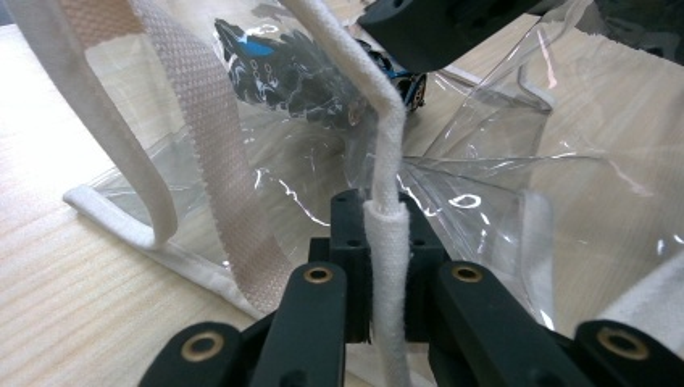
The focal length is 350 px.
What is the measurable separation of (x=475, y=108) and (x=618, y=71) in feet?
0.657

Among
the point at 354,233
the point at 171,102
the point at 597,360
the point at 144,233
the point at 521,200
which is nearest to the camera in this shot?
the point at 597,360

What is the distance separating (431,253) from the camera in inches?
2.98

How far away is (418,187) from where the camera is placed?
0.198m

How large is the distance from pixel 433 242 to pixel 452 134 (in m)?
0.178

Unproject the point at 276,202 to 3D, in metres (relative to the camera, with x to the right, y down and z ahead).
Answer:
(-0.033, 0.005, 0.181)

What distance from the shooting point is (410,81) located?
8.98 inches

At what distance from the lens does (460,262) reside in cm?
7.3

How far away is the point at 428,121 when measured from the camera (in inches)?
9.93

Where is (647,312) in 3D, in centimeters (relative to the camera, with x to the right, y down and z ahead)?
(13.9, 5.4, 15.7)

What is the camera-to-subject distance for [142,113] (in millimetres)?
223

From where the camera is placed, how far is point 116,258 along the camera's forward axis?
15.4 centimetres

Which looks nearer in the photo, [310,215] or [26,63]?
[310,215]

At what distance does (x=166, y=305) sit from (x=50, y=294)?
0.047 metres

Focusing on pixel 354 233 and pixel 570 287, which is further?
pixel 570 287

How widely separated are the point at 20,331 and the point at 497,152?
0.836 feet

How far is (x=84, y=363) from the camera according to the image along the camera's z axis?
125 millimetres
